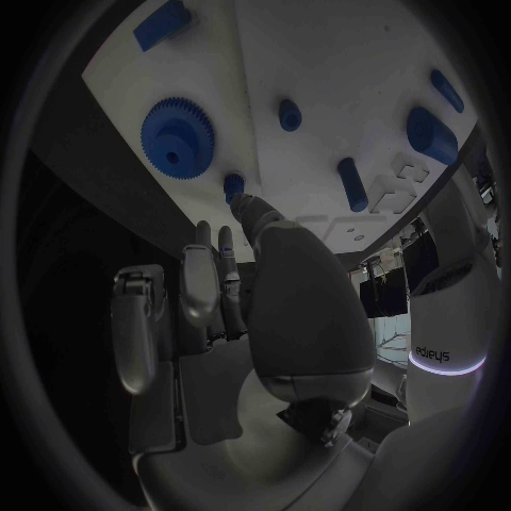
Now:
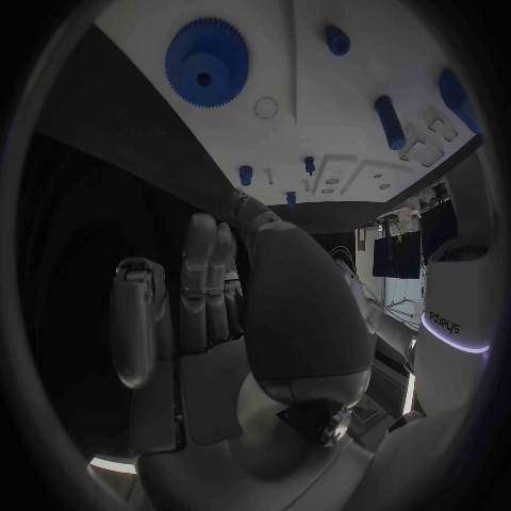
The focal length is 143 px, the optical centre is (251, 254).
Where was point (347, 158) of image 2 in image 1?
[318, 218]
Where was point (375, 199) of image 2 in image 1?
[352, 250]
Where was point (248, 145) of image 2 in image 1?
[221, 211]
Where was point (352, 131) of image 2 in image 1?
[320, 194]
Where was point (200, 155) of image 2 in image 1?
[179, 217]
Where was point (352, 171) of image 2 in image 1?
[325, 229]
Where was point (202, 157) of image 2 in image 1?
[181, 218]
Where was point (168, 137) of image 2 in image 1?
[149, 198]
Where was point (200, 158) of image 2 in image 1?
[179, 218]
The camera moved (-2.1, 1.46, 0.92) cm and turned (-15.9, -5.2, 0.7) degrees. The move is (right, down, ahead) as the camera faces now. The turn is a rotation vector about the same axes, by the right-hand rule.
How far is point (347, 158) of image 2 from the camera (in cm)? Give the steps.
In image 1: (318, 218)
Lens distortion: too large to triangulate
Depth ≈ 16.0 cm
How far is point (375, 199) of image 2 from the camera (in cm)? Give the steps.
In image 1: (352, 250)
Lens distortion: too large to triangulate
Depth ≈ 26.4 cm
